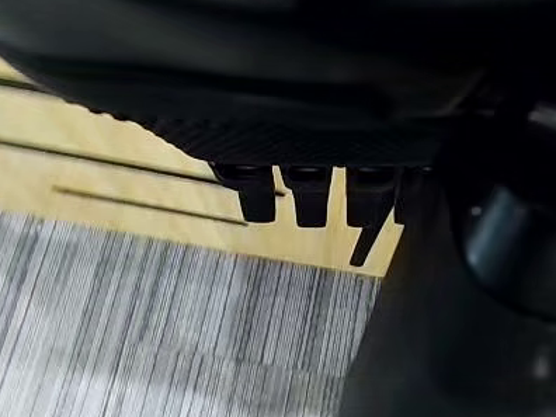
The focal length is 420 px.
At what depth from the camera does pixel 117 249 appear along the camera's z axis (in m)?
0.685

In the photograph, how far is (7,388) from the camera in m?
0.619

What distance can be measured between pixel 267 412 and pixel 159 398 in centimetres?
15.4

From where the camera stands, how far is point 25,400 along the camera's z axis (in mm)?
612

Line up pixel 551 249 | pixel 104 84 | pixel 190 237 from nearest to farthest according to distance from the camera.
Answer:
pixel 551 249, pixel 104 84, pixel 190 237

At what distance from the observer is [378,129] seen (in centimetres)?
6.3

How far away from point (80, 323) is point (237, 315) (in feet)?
0.738

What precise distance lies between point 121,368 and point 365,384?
63.7 cm

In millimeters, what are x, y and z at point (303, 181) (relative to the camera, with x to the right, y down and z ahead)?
(8, -8, 131)

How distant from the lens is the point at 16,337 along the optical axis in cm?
64.4

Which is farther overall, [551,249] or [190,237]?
[190,237]

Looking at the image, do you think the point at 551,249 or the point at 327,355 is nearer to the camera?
the point at 551,249

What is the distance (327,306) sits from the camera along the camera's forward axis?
63.0cm

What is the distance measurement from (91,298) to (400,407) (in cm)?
67.7

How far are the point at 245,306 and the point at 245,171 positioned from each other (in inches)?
21.26

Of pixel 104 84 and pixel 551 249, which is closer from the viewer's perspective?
pixel 551 249

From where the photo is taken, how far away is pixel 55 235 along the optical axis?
69.8cm

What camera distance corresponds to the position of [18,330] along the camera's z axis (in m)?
0.648

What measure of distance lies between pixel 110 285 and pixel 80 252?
7.1cm

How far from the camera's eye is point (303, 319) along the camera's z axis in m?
0.625

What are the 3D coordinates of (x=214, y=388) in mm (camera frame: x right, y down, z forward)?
(-92, 258, 600)

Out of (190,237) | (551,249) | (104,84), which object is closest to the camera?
(551,249)

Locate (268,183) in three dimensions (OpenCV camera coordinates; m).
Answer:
(-0.002, -0.007, 0.135)
